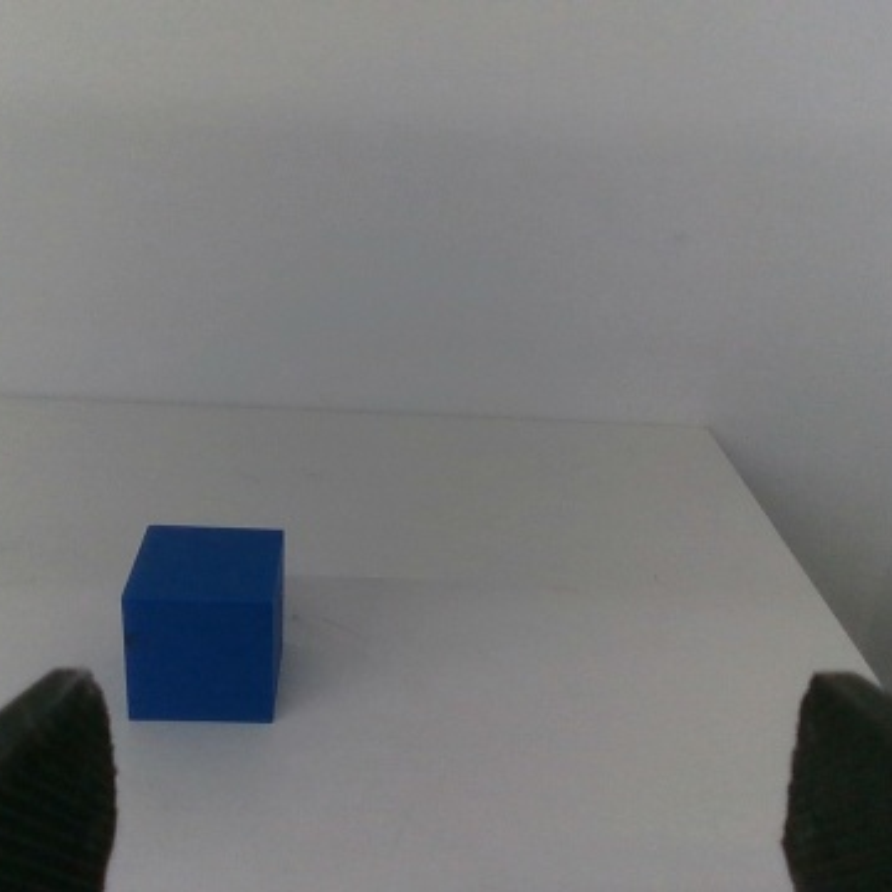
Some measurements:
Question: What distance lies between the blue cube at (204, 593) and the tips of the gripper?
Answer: 26.4 cm in a straight line.

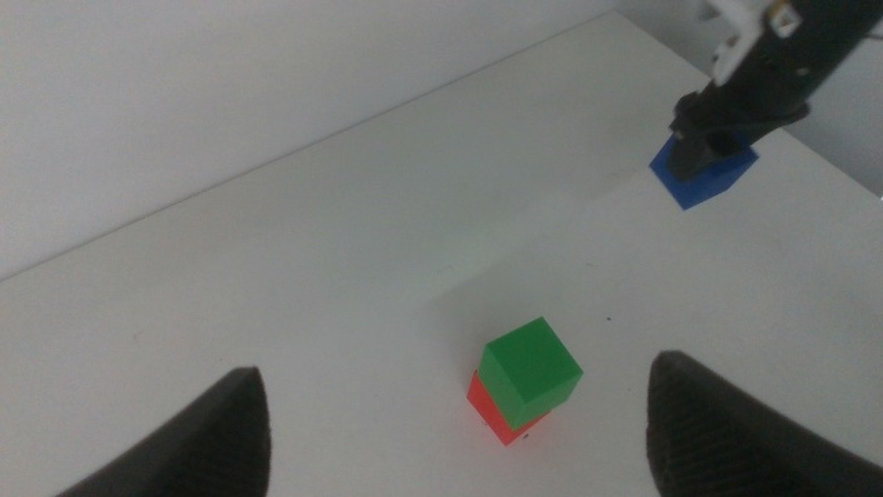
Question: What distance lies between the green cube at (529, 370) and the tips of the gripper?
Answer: 31.1 cm in a straight line.

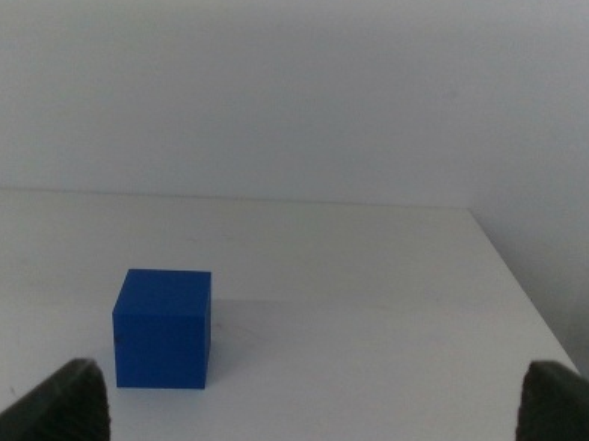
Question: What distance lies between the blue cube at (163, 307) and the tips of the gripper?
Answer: 26.7 cm in a straight line.

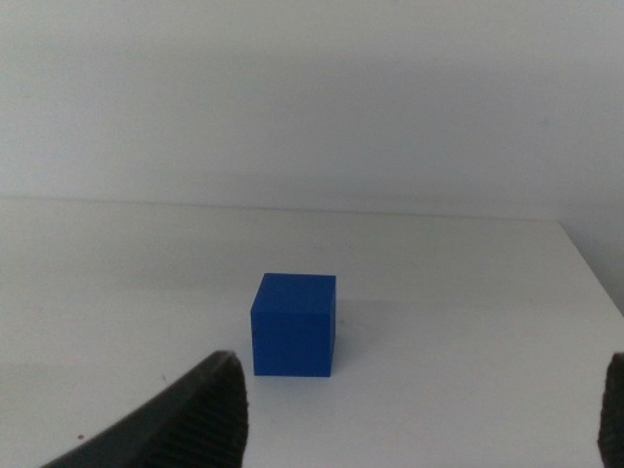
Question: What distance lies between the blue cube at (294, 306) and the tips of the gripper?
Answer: 26.7 cm in a straight line.

